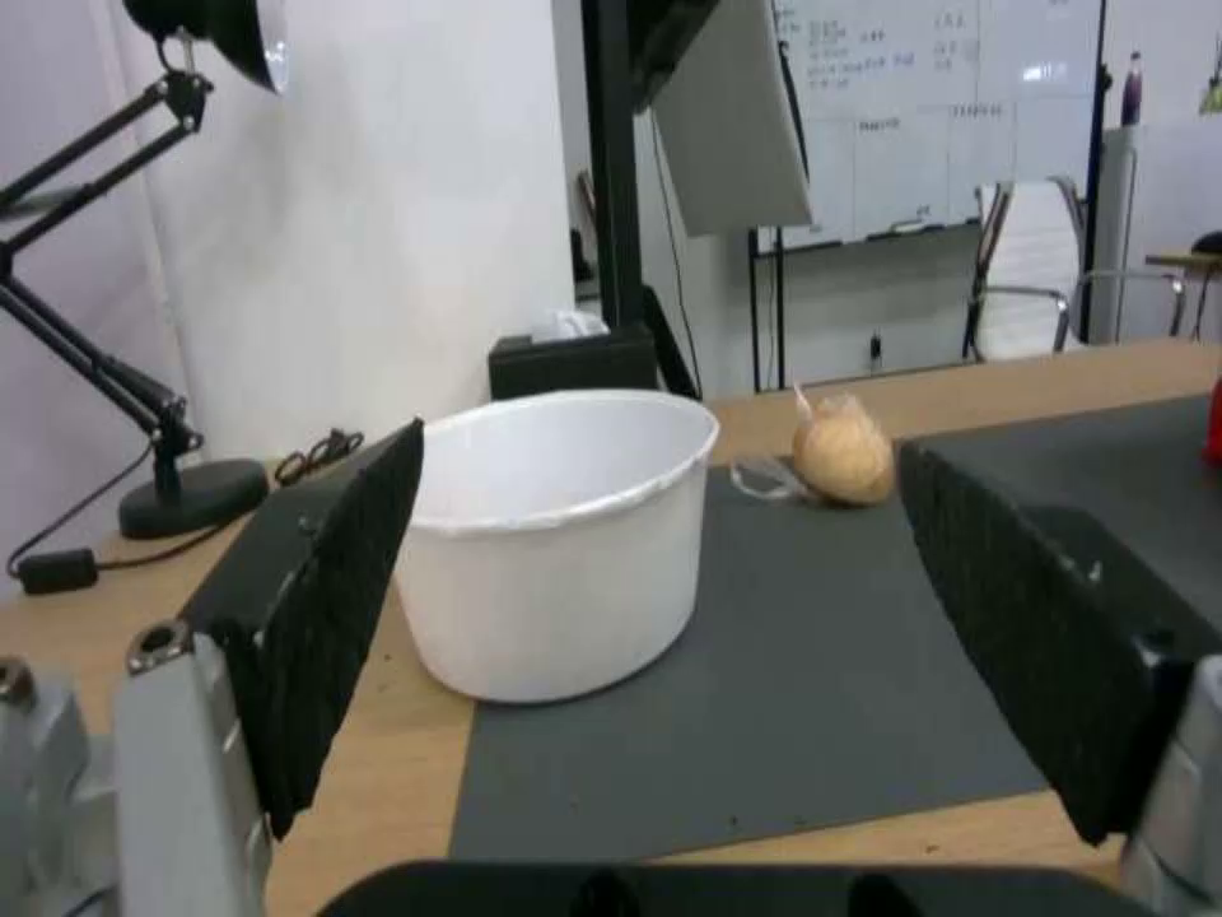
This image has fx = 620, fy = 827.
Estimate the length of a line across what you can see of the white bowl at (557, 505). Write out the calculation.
Real size ≈ 21.5 cm
Edge pixels: (530, 700), (573, 393)
Size in pixels = √((573 - 530)² + (700 - 393)²) = 310 px
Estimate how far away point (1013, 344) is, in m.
2.285
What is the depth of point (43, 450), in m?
0.807
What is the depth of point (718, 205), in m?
2.010
